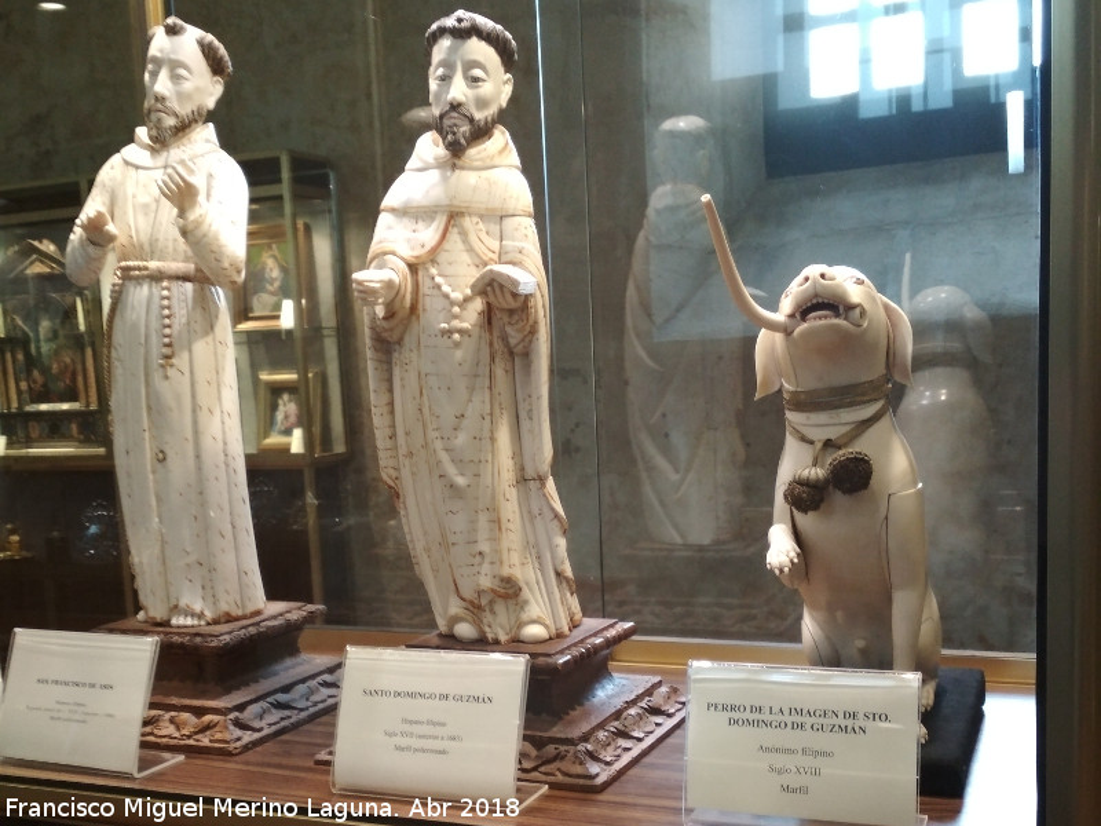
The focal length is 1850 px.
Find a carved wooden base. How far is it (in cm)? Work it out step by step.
Position in the image: (582, 706)
Edges: (431, 635), (654, 745)
Span in the image = sqrt((654 - 431)**2 + (745 - 635)**2) = 249 px
Real span ~ 19.8 cm
Depth = focal length * real span / span in the image = 1850 * 19.8 / 249 = 147.1 cm
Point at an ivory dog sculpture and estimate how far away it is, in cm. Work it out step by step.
Position in the image: (844, 472)
Edges: (708, 200), (922, 737)
Span in the image = sqrt((922 - 708)**2 + (737 - 200)**2) = 578 px
Real span ~ 43.0 cm
Depth = focal length * real span / span in the image = 1850 * 43.0 / 578 = 137.6 cm
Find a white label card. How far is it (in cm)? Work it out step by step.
Position in the image: (430, 723)
Edges: (336, 727), (523, 719)
Span in the image = sqrt((523 - 336)**2 + (727 - 719)**2) = 187 px
Real span ~ 13.6 cm
Depth = focal length * real span / span in the image = 1850 * 13.6 / 187 = 134.5 cm
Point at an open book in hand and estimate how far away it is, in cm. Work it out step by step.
Position in the image: (505, 280)
Edges: (475, 278), (534, 281)
Span in the image = sqrt((534 - 475)**2 + (281 - 278)**2) = 59 px
Real span ~ 4.6 cm
Depth = focal length * real span / span in the image = 1850 * 4.6 / 59 = 144.2 cm
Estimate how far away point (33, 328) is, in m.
2.047
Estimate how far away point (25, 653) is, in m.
1.503
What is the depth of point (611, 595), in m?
1.965
